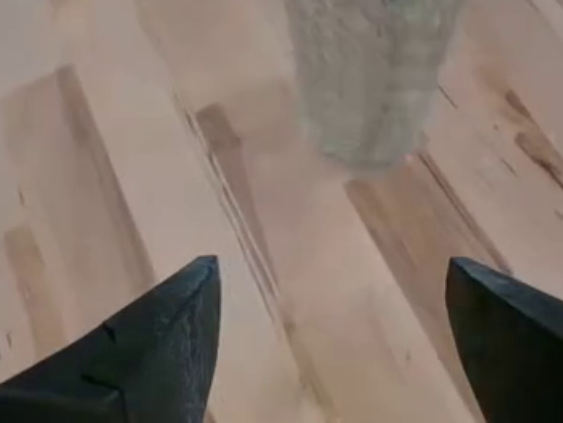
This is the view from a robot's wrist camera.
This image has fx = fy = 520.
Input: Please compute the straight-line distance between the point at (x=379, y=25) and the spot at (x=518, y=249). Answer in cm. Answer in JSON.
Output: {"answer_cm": 12.3}
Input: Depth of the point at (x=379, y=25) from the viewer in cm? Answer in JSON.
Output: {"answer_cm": 12.9}
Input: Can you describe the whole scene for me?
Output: Two dark gripper fingers reach in from the bottom corners over a light wooden surface with darker brown streaks and patches. Near the top, a pale, greenish-grey, see-through object that looks like a glass stands on the wood, with its upper part cut off by the edge of the photo.
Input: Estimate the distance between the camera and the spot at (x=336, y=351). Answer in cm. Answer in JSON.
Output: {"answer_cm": 20.6}
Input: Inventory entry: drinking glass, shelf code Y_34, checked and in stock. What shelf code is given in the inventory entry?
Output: The shelf code given is Y_34.
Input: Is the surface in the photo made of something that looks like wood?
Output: Yes, it looks like wood.
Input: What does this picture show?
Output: It shows a gripper's two dark fingers above a wooden surface, with a cloudy, see-through, glass-like object near the top.
